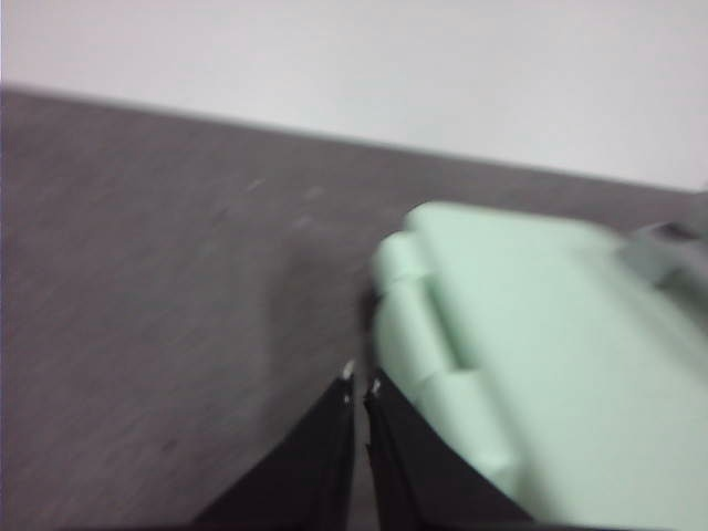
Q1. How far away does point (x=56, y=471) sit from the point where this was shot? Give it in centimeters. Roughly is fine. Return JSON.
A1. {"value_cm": 24}

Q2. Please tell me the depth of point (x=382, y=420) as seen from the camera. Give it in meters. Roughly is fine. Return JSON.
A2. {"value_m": 0.09}

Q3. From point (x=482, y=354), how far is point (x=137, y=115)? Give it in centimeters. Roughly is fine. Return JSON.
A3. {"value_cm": 59}

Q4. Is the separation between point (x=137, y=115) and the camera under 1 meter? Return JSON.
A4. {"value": true}

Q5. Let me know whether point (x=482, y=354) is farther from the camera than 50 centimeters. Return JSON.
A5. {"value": false}

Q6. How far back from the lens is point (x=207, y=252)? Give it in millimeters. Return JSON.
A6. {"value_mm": 421}

